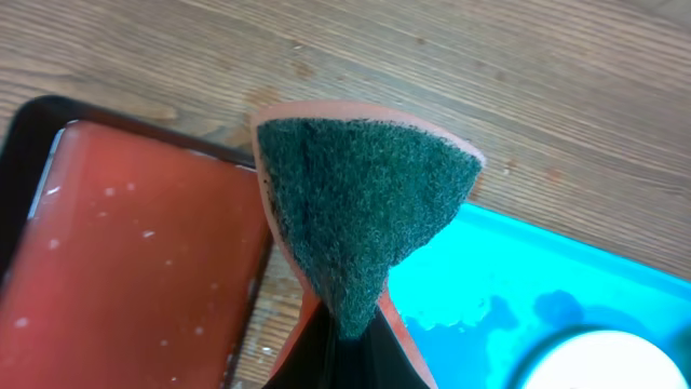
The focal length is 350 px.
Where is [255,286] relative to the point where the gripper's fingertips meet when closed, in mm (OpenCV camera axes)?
(-73, 40, 189)

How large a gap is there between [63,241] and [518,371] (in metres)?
0.395

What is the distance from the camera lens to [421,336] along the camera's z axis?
30.5cm

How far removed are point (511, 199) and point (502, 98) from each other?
0.095 metres

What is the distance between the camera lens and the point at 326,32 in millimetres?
306

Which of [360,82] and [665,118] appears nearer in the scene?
[360,82]

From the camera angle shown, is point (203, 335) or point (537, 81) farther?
point (537, 81)

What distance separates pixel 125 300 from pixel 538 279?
0.353 meters

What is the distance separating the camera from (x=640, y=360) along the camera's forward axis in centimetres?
33.0

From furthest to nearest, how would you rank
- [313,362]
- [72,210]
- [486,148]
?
1. [486,148]
2. [72,210]
3. [313,362]

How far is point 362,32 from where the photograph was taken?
0.312m

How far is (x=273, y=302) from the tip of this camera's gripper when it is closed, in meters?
0.210

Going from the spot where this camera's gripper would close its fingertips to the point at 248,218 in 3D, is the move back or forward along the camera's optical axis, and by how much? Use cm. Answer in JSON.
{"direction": "forward", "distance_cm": 18.9}

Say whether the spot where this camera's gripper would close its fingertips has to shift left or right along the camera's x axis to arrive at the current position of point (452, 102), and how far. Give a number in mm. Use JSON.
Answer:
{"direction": "right", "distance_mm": 99}

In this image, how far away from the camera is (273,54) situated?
0.298 m

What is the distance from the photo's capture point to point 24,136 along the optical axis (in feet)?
0.774

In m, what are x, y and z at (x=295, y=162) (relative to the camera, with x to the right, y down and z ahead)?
(-0.012, -0.008, 0.083)

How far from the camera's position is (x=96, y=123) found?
0.871ft

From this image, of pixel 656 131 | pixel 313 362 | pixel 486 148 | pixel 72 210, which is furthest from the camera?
pixel 656 131

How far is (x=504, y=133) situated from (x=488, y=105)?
31 millimetres

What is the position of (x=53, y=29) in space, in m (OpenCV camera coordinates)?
(-0.230, -0.130, 0.272)

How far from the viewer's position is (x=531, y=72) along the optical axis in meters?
0.336

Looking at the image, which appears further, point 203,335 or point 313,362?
point 203,335

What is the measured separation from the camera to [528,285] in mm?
321

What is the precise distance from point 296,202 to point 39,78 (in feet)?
1.009

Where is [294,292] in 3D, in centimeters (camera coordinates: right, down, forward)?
(-4.4, 8.1, 29.2)

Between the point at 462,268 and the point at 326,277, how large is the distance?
0.860ft
